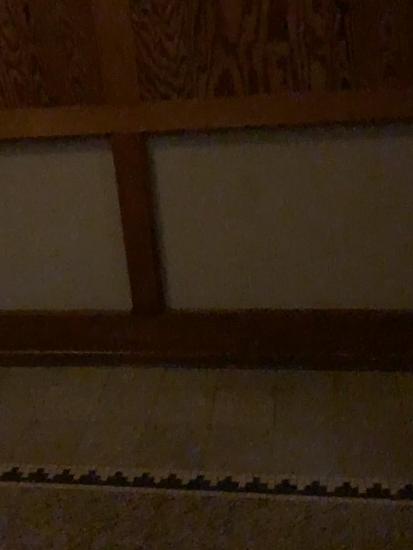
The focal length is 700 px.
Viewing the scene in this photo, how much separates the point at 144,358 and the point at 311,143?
990 millimetres

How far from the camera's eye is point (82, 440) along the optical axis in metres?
2.23

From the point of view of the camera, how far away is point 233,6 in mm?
2007

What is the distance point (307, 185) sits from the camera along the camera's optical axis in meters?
2.26

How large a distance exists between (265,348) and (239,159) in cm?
69

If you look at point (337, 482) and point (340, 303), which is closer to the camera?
point (337, 482)

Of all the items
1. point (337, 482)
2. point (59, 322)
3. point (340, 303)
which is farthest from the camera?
point (59, 322)

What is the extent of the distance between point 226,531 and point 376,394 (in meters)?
0.75

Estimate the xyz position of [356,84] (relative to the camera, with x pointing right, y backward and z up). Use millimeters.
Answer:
(453, -2069, 572)

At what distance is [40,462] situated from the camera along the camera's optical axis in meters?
2.15

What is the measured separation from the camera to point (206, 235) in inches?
94.0

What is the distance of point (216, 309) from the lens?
250 centimetres

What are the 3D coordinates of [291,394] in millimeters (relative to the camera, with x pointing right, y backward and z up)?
(284, -2393, -398)

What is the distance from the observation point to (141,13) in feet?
6.72

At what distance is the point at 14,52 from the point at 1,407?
1201 mm

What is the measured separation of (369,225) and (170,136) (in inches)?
28.0

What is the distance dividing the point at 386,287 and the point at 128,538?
3.76 ft

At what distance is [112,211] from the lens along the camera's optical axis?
2.39 metres

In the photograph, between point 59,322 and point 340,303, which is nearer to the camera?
point 340,303

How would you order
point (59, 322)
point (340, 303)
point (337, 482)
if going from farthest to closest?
point (59, 322) > point (340, 303) > point (337, 482)

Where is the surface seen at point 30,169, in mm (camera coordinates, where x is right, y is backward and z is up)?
(-608, -2358, 363)

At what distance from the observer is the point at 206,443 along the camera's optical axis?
7.18 feet
